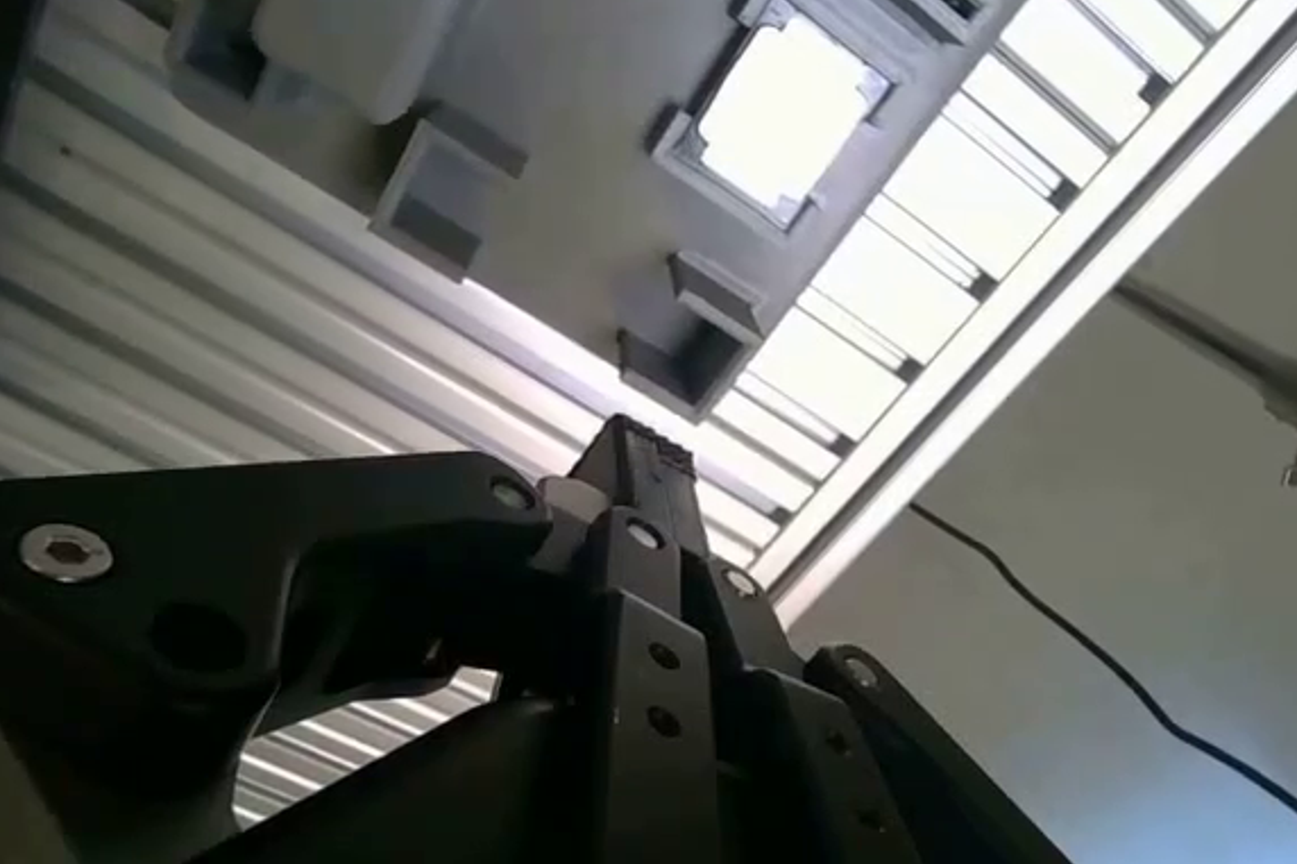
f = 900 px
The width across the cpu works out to 1.7 inches.
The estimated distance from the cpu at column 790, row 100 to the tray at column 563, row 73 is 2.9 inches.
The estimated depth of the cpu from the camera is 10.9 inches.
